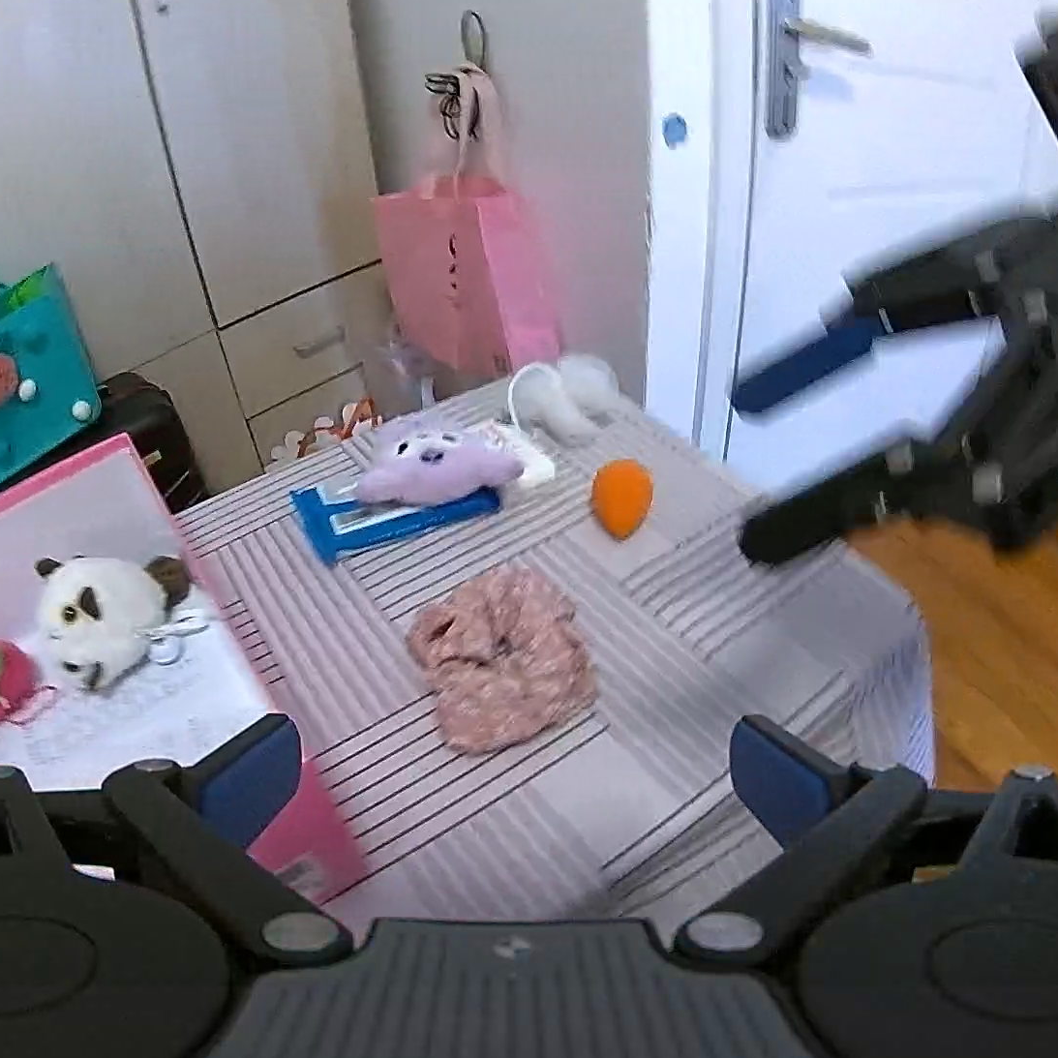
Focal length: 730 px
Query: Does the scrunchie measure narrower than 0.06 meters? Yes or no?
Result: No
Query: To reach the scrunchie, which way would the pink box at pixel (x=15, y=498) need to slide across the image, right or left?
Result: Right
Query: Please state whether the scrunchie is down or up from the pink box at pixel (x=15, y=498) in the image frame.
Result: Down
